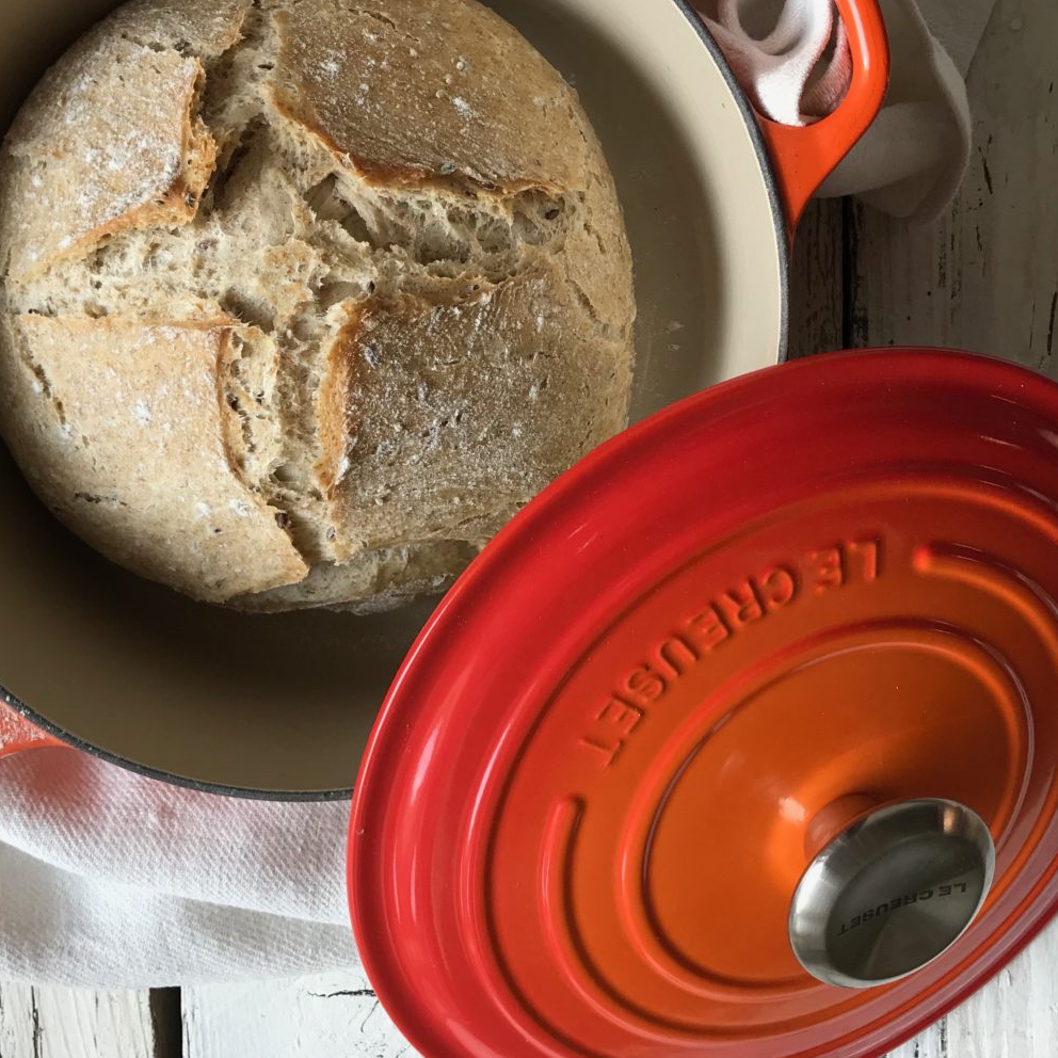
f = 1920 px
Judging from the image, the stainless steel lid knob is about 56 millimeters long.
